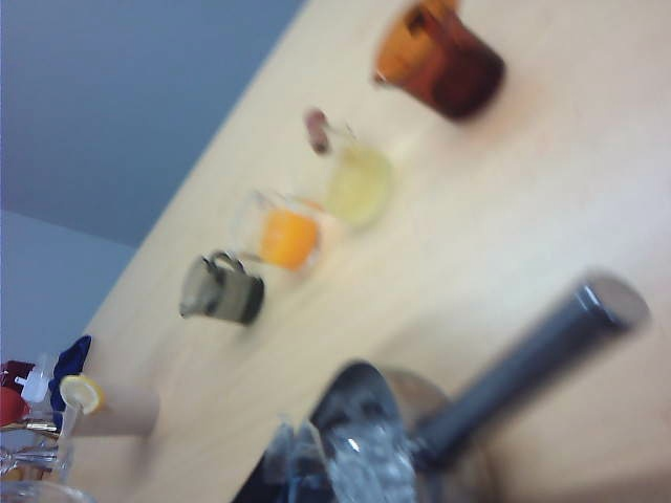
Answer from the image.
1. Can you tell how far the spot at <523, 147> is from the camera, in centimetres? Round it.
26
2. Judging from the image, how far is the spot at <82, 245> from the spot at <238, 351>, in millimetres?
2559
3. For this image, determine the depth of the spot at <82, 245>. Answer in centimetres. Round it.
265
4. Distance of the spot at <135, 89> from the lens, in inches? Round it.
76
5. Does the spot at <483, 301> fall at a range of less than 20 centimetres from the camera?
No
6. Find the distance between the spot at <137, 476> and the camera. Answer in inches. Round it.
23
